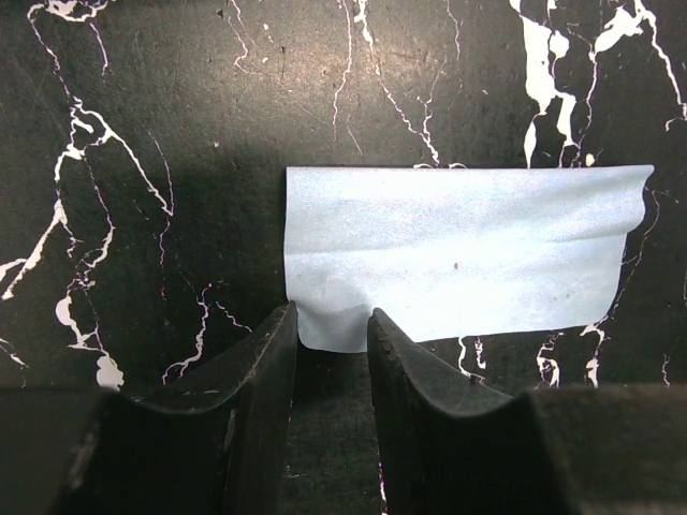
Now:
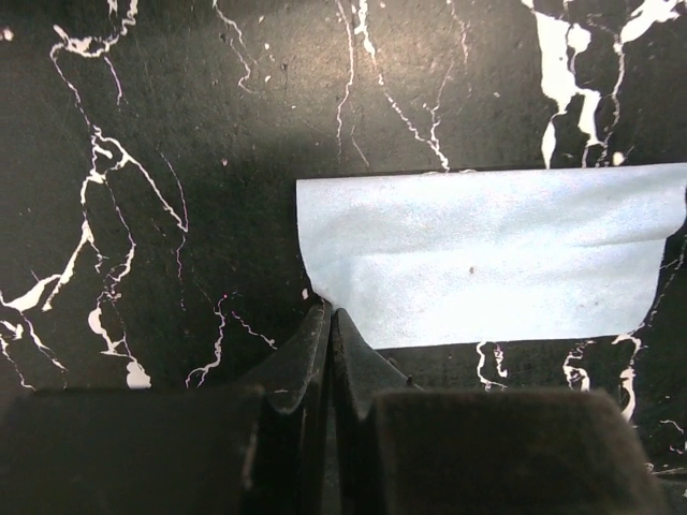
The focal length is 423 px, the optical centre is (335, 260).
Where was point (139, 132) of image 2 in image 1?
[124, 107]
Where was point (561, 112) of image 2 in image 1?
[542, 112]
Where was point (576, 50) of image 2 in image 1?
[557, 56]
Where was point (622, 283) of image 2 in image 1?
[590, 278]
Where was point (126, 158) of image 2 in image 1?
[108, 133]
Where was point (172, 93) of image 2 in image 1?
[163, 68]
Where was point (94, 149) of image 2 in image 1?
[73, 122]
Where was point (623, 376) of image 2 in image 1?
[588, 366]
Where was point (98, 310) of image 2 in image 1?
[67, 299]
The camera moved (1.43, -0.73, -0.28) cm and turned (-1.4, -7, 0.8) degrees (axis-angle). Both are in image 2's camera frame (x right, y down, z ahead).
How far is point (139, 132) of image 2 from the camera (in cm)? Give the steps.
Same point in image 1: (124, 107)
Lens distortion: small
With the camera's turn undone = (124, 107) rotated by (1.4, 7, -0.8) degrees = (182, 106)
Shift in x = 182 - 139 = 43 px
Pixels from centre = 182 - 335 = -153 px
Depth = (focal length * move right - pixels from centre * move ahead) / shift = (423 * 1.43 - (-153) * (-0.28)) / 43 = (604.89 - 42.84) / 43 = 562.05 / 43 = 13.1 cm
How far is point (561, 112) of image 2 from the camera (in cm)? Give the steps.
Same point in image 1: (542, 112)
Lens distortion: small
With the camera's turn undone = (542, 112) rotated by (1.4, 7, -0.8) degrees = (610, 86)
Shift in x = 610 - 561 = 49 px
Pixels from centre = 610 - 335 = 275 px
Depth = (focal length * move right - pixels from centre * move ahead) / shift = (423 * 1.43 - 275 * (-0.28)) / 49 = (604.89 - (-77)) / 49 = 681.89 / 49 = 13.9 cm
